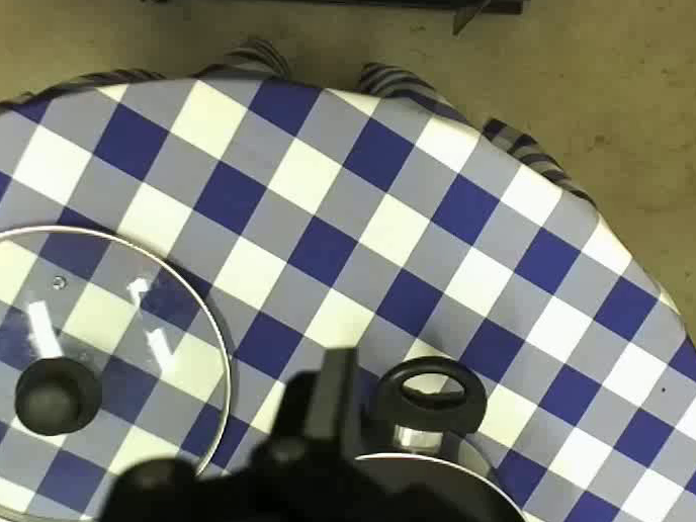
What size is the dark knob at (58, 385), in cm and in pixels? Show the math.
Real size ≈ 5.4 cm
Edge pixels: (58, 358), (58, 434)
Size in the image = 434 - 358 = 76 px
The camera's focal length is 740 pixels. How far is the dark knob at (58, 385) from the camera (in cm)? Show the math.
Distance = focal length · real size / size in the image = 740 · 5.4 / 76 = 52.6 cm
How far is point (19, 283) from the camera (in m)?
0.553
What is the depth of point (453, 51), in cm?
130.4
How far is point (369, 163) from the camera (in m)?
0.565
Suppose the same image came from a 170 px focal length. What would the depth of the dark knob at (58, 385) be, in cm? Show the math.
Distance = focal length · real size / size in the image = 170 · 5.4 / 76 = 12.1 cm
